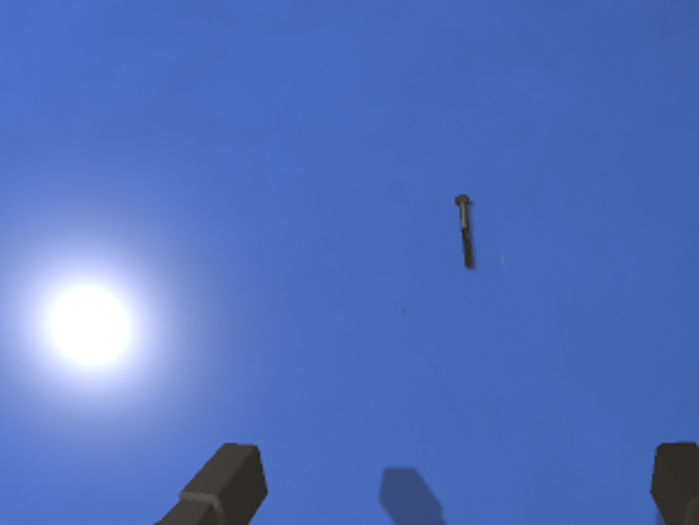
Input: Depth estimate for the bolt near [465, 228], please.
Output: 18.9 cm.
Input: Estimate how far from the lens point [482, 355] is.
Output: 18.1 cm.
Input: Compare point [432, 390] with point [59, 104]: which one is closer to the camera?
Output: Point [432, 390].
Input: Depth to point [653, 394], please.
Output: 17.6 cm.
